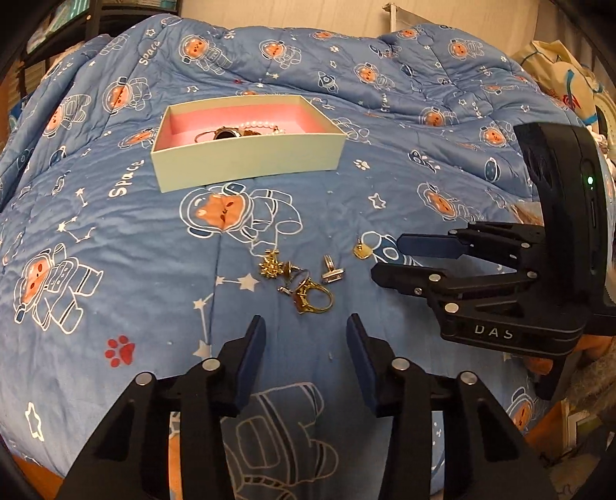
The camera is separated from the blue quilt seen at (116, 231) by 15 centimetres.
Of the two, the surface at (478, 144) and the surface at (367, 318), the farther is the surface at (478, 144).
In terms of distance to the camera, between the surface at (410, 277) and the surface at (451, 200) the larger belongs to the surface at (451, 200).
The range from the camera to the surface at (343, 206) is 21 centimetres.
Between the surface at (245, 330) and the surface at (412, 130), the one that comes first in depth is the surface at (245, 330).
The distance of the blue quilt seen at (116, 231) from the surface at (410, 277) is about 23 centimetres.
